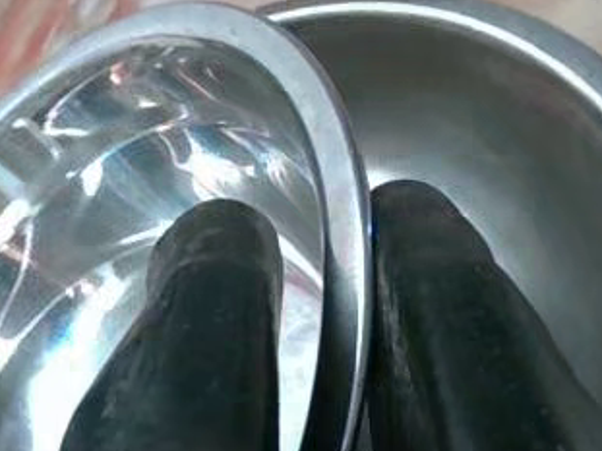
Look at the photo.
How do the spot at pixel (173, 142) and the spot at pixel (235, 95) compare, which is closer to the camera?
The spot at pixel (235, 95).

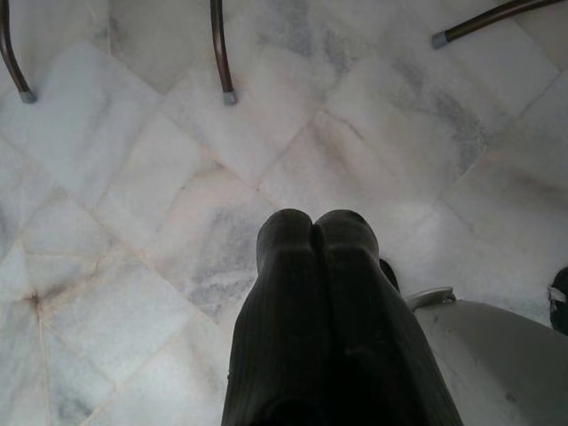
How do the spot at pixel (99, 149) and the spot at pixel (515, 117) compare, which is closer to the camera?
The spot at pixel (515, 117).

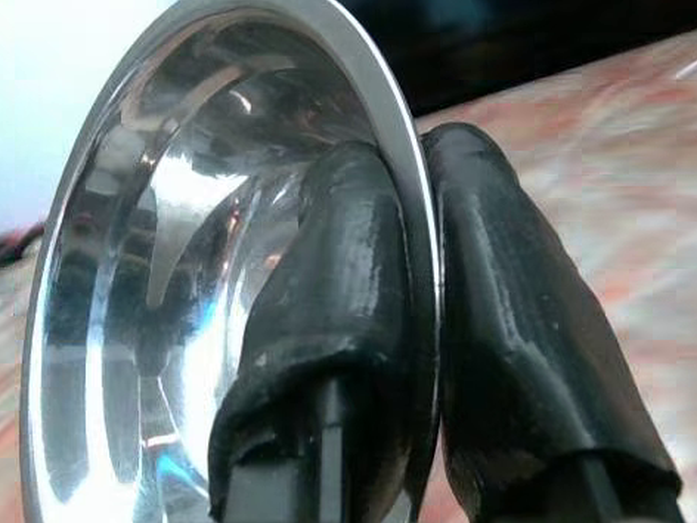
How do the spot at pixel (448, 225) and the spot at pixel (179, 163) compare, which is closer to the camera?
The spot at pixel (448, 225).

